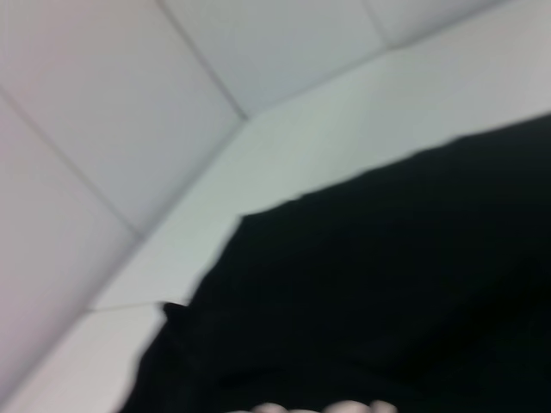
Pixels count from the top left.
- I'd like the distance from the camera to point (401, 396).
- 35.1 centimeters
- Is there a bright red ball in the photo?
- No, there is no red ball in view.
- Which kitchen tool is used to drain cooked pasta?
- A colander
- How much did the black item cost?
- The photo can't tell me what the black item cost.
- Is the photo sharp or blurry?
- Blurry
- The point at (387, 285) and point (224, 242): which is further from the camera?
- point (224, 242)
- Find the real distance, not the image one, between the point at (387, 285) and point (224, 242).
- 34.5 centimeters
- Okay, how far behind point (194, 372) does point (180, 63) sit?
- 58.6 centimeters
